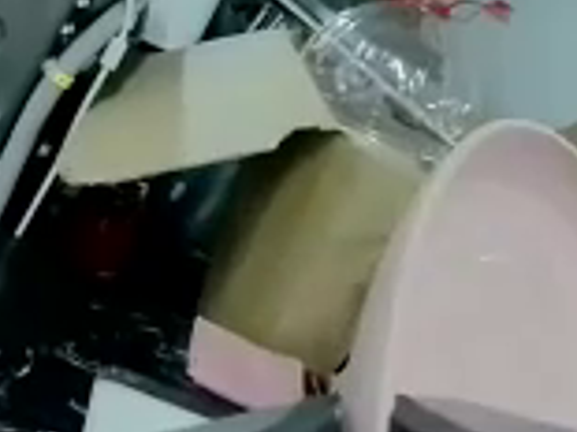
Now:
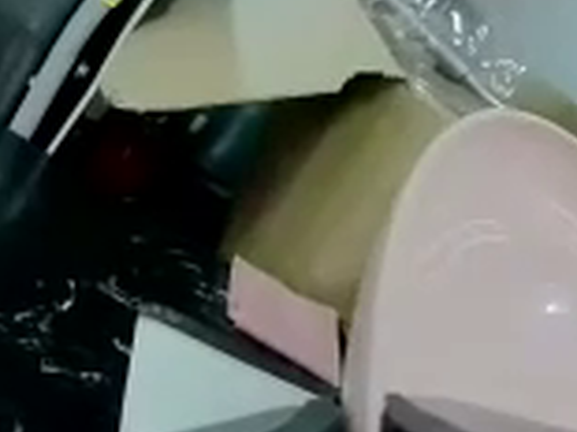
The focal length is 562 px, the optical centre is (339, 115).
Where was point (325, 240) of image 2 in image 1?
[288, 293]
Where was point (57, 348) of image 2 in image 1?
[13, 410]
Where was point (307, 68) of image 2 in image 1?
[246, 130]
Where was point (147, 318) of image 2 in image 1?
[104, 380]
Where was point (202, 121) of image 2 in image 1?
[181, 188]
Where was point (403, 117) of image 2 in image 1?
[347, 167]
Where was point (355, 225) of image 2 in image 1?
[311, 276]
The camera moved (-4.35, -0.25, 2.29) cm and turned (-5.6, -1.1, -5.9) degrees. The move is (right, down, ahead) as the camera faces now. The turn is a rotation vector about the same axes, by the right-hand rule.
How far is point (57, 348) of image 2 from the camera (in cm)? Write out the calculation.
Same point in image 1: (13, 410)
Lens distortion: too large to triangulate
Depth by eye ≈ 26.7 cm
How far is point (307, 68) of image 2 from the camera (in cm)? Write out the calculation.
Same point in image 1: (246, 130)
Lens distortion: small
With the camera's turn undone = (246, 130) rotated by (5.6, 1.1, 5.9) degrees = (259, 66)
Disparity in x = 259 - 307 = -48 px
Pixels from centre = 259 - 339 = -80 px
Depth = (focal length × move right - pixels from centre × move ahead) / disparity = (562 × (-4.35) - (-80) × 2.29) / (-48) = (-2444.7 - (-183.2)) / (-48) = -2261.5 / (-48) = 47.1 cm
